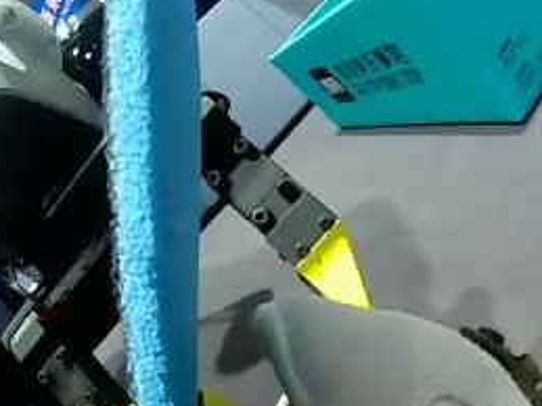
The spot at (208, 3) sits 100.2 inches from the camera.
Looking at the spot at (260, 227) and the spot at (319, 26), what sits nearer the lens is the spot at (260, 227).
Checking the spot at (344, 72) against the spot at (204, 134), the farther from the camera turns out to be the spot at (344, 72).
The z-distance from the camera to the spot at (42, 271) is 6.4 inches.
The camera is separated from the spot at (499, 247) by 9.1 inches.
